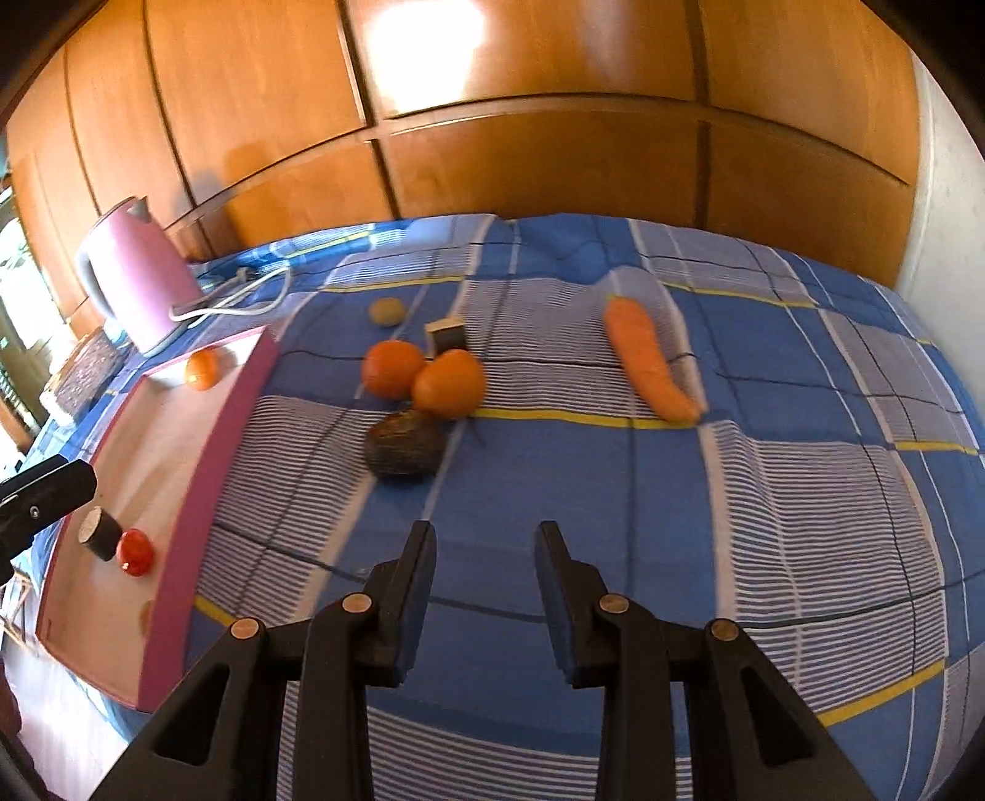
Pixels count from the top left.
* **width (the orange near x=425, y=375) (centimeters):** 3.7
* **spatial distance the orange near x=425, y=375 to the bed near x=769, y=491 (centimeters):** 19.4
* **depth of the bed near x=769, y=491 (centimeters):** 14.9
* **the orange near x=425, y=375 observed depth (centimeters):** 20.3
